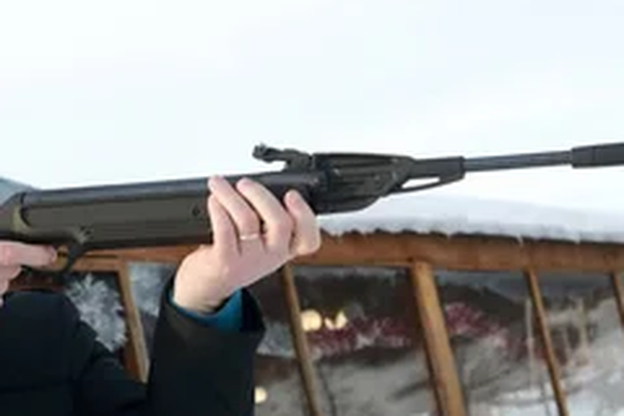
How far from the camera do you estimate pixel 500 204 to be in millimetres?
11448

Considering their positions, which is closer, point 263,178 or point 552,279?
point 263,178

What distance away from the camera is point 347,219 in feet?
28.7

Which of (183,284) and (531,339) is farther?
(531,339)

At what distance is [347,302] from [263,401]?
1.09 meters

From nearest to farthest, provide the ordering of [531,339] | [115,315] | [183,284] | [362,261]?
[183,284]
[115,315]
[362,261]
[531,339]

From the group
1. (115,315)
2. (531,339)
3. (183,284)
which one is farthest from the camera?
(531,339)

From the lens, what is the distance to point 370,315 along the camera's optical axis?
9188 millimetres

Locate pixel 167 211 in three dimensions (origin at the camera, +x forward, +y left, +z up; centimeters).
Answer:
(221, 22, -1)

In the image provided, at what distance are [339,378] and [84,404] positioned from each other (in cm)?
667

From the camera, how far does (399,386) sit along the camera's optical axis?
927 cm

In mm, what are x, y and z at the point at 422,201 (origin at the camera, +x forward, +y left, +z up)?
(10114, -756, 40)

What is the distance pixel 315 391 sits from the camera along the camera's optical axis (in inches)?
334

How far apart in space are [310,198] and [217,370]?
0.39 metres

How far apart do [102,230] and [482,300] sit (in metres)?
8.30

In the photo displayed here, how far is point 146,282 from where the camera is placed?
756 cm

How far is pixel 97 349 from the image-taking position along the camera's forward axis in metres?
2.25

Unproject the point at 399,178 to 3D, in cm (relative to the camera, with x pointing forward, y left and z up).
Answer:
(251, -15, 5)

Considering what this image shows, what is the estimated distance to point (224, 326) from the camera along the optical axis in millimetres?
2049

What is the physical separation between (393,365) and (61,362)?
23.8ft

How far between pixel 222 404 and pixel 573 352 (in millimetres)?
9534

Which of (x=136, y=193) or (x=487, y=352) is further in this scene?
(x=487, y=352)

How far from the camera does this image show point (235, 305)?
6.83ft
